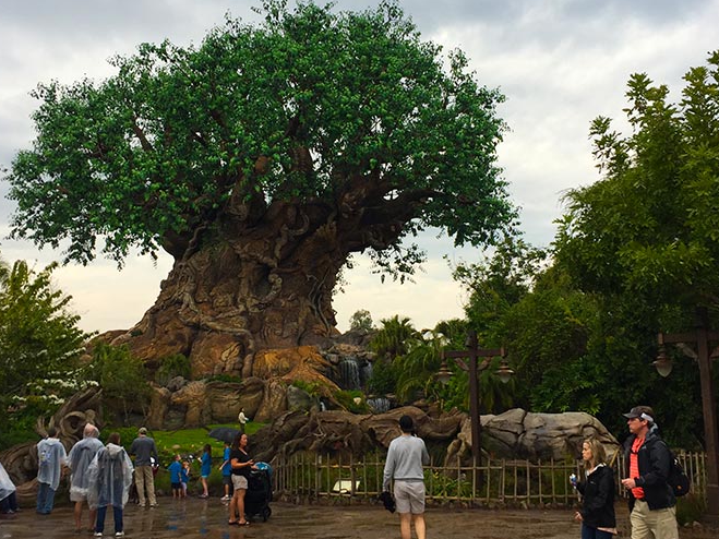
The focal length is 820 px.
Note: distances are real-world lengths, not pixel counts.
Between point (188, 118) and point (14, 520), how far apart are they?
22.8m

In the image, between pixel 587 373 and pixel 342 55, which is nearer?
pixel 587 373

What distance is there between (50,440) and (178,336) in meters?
22.5

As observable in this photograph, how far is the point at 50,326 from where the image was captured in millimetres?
23755

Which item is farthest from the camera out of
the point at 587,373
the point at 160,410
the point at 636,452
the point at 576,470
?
the point at 160,410

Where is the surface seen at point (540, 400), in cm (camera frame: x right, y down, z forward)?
(473, 344, 2133)

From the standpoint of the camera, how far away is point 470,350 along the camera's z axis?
17181 millimetres

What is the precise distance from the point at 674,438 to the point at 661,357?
5728 mm

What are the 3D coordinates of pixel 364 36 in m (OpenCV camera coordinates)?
(0.24, -10.30, 36.26)

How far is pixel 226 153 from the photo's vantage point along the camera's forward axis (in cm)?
3451

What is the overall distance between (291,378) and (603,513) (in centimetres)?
2647

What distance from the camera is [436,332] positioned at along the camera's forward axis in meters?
31.1

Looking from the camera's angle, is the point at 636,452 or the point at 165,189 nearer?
the point at 636,452

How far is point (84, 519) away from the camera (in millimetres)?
15615

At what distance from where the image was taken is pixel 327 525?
45.7 ft

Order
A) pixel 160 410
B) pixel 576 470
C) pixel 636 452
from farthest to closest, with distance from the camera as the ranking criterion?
pixel 160 410, pixel 576 470, pixel 636 452

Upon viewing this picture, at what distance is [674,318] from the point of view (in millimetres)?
16613

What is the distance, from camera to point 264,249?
40643 millimetres

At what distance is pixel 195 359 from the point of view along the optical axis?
3795 cm

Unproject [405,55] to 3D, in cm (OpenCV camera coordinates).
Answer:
(205, -959, 3670)

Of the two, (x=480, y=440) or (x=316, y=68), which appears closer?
(x=480, y=440)

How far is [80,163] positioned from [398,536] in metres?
29.4

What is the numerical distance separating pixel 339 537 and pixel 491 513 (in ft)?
13.3
